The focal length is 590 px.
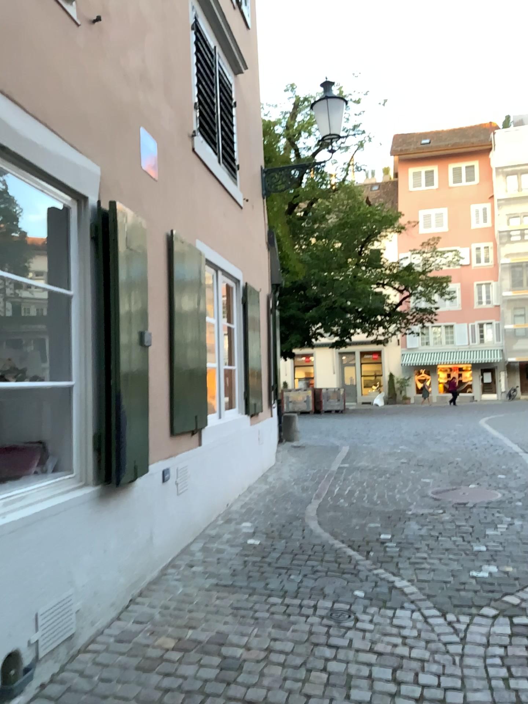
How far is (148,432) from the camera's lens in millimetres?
3475

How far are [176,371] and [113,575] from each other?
149 centimetres

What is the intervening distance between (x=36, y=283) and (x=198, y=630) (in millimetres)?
1977

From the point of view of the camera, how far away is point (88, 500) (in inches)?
113

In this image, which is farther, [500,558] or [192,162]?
[192,162]

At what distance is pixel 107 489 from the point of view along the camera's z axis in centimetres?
308

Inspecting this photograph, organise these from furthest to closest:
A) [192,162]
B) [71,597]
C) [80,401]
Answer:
[192,162]
[80,401]
[71,597]

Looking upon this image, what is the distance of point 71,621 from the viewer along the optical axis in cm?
269

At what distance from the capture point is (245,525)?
4.67m

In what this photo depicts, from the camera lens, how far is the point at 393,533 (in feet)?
14.7

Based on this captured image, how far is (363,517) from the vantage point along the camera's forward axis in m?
4.93

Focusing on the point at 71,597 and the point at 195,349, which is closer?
the point at 71,597

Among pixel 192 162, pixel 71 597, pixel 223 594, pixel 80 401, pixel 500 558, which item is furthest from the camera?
pixel 192 162

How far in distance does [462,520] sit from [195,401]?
2375mm

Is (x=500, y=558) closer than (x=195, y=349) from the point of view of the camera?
Yes

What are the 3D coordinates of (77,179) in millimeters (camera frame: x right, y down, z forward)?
(-934, -832, 2949)

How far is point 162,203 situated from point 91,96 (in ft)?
3.55

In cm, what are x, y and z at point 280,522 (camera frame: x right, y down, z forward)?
(14, 144, 475)

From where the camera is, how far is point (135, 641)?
2816mm

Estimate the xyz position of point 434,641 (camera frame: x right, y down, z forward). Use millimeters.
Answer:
(826, 1427, 2824)

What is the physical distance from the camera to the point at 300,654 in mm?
2688

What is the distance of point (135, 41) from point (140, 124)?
1.71 feet

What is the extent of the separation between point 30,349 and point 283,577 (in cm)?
202
